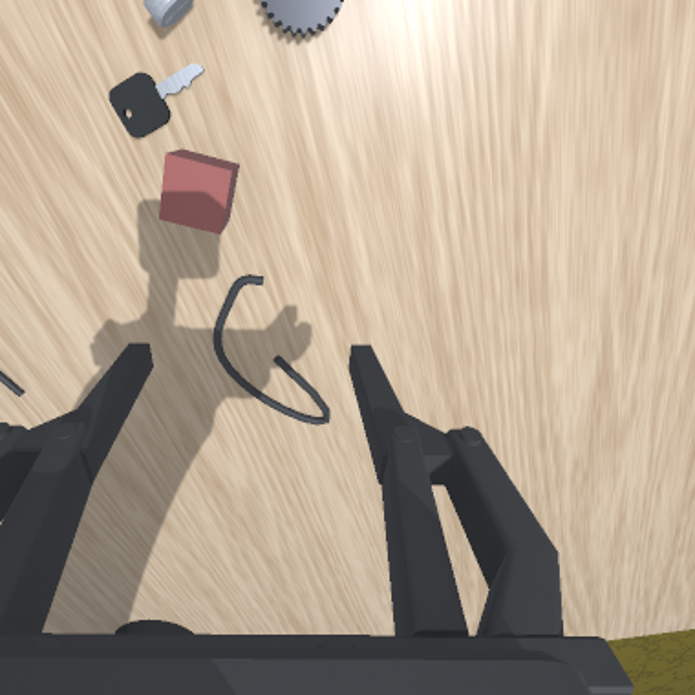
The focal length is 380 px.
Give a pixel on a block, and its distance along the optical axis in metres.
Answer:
[198, 191], 0.149 metres

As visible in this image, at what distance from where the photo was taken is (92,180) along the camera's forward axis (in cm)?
16.2

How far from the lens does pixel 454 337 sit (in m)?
0.242

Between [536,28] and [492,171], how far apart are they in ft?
0.185

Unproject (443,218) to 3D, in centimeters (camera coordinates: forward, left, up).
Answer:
(20.2, -4.6, 6.8)

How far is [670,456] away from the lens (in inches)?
12.70

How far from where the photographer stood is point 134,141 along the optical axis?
0.513 ft

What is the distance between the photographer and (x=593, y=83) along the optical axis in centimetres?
18.0

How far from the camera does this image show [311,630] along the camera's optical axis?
41.1 cm

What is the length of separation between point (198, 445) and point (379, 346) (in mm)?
145

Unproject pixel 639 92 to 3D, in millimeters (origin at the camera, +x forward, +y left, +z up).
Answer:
(185, -126, 116)

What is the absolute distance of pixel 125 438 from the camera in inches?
9.84

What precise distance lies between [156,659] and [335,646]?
0.020 metres

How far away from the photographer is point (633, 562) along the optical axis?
393mm

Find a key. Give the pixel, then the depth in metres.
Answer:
(149, 99), 0.146 metres
